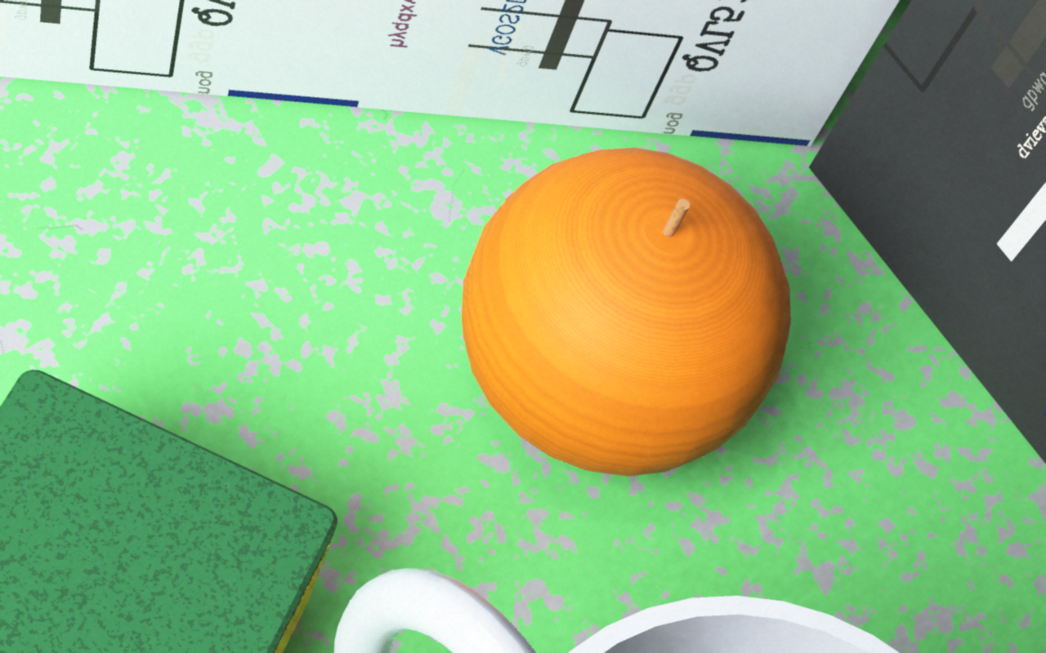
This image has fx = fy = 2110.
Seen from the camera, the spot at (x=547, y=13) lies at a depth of 466 millimetres.
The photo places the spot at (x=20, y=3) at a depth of 452 millimetres.
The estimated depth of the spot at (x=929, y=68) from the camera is 464 millimetres.
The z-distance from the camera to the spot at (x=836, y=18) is 474 millimetres.
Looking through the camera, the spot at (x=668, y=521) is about 458 millimetres away.
